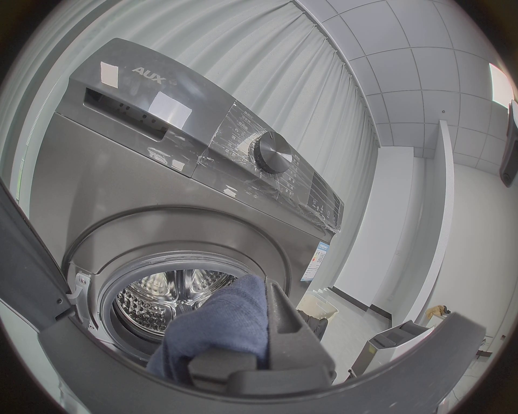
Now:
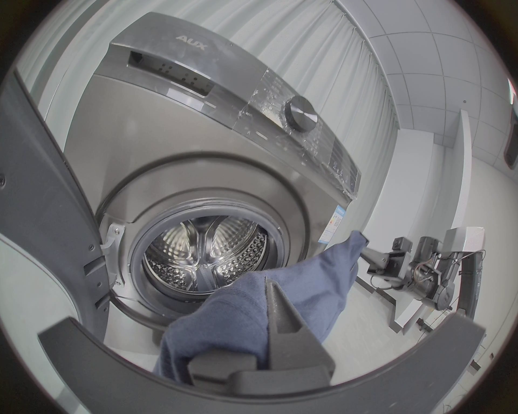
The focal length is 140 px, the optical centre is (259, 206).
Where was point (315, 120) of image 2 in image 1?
[289, 159]
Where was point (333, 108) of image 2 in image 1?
[315, 133]
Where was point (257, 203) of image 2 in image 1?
[228, 253]
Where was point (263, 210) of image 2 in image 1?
[236, 259]
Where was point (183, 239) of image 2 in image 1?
[161, 275]
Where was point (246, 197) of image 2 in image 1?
[214, 248]
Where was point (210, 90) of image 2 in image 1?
[165, 134]
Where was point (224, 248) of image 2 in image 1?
[205, 283]
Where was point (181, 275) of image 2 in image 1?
[160, 312]
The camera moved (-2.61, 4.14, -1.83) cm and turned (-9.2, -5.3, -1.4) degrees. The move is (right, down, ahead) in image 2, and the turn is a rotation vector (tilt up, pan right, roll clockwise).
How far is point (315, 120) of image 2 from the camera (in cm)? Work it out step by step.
Same point in image 1: (289, 159)
Lens distortion: too large to triangulate
Depth ≈ 19.7 cm
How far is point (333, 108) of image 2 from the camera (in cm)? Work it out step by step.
Same point in image 1: (315, 133)
Lens distortion: too large to triangulate
Depth ≈ 90.5 cm
